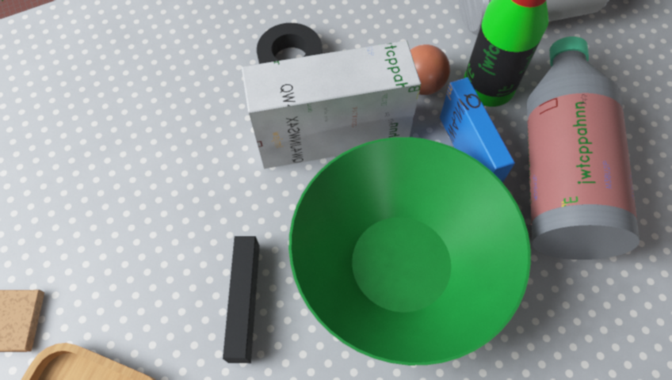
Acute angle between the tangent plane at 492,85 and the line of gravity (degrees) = 0
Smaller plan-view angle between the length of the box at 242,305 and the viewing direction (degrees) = 2
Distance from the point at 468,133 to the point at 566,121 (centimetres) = 7.0
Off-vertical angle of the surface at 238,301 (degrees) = 90
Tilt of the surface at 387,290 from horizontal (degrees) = 0
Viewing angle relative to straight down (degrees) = 25
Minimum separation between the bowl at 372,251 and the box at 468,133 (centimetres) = 0.6
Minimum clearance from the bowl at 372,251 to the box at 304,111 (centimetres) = 2.1
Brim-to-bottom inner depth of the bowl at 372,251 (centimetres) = 4.9
